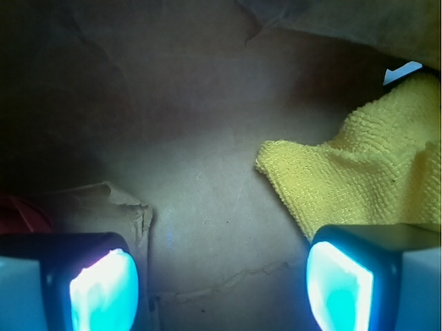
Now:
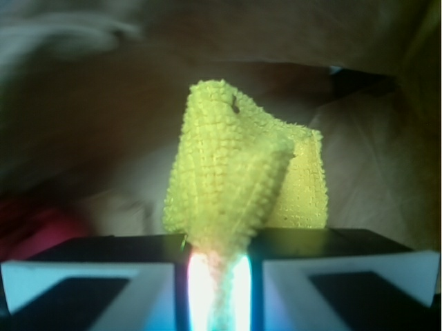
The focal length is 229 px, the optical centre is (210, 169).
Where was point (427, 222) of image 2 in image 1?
out of view
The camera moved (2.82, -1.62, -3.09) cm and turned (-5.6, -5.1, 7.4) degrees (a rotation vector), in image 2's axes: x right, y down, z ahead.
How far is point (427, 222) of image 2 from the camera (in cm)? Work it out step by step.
Same point in image 1: out of view, so can't triangulate
Depth ≈ 12.3 cm
